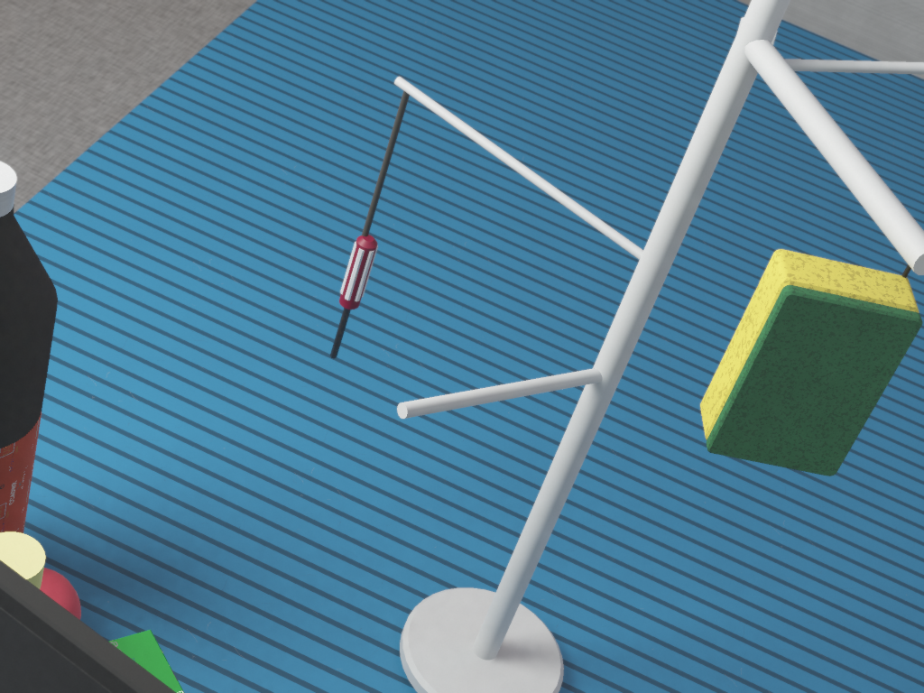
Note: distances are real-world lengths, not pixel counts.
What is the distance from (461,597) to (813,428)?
45.7 centimetres

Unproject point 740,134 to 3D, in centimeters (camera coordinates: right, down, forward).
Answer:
(28.9, -22.0, 171.5)

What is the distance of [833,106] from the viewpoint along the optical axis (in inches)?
71.66

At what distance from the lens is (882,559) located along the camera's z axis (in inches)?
50.22

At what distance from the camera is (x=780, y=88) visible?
29.78 inches

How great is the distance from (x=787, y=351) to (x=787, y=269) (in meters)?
0.034

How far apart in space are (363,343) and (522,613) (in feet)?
0.943

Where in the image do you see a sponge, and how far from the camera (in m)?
(808, 363), 0.676 m

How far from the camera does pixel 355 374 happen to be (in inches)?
50.09

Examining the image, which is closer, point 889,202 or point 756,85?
point 889,202

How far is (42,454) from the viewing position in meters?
1.124

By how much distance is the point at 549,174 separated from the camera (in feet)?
5.117

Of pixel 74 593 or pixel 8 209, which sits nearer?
pixel 8 209

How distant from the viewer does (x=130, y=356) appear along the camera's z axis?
1219 mm

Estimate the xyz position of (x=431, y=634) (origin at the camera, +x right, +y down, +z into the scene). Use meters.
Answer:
(-0.020, 0.188, 1.078)

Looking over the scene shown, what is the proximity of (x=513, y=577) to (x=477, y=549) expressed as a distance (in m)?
0.143

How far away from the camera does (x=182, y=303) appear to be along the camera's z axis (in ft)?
4.197

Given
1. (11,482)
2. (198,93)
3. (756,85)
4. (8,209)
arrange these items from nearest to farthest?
(8,209) < (11,482) < (198,93) < (756,85)
